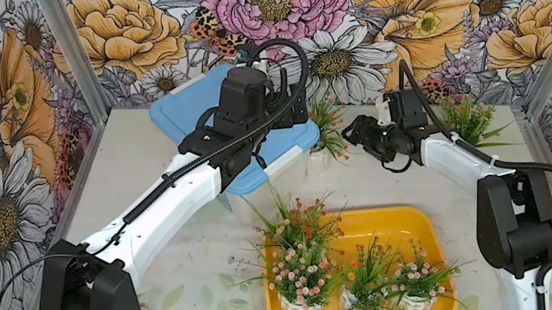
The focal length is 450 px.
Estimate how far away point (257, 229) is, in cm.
84.2
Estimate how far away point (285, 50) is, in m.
1.15
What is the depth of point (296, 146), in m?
0.92
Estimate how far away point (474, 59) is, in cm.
117.2
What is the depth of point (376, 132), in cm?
95.1
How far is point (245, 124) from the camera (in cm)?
62.9
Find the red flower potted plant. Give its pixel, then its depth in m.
(316, 220), 0.878 m
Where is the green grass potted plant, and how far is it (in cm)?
(479, 124), 99.4 cm
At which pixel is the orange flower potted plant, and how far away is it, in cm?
(370, 288), 75.9 cm
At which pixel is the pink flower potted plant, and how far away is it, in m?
(419, 284), 0.770 m
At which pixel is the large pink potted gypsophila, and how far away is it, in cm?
(301, 272), 78.3 cm
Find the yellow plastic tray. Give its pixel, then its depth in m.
(401, 230), 0.975 m
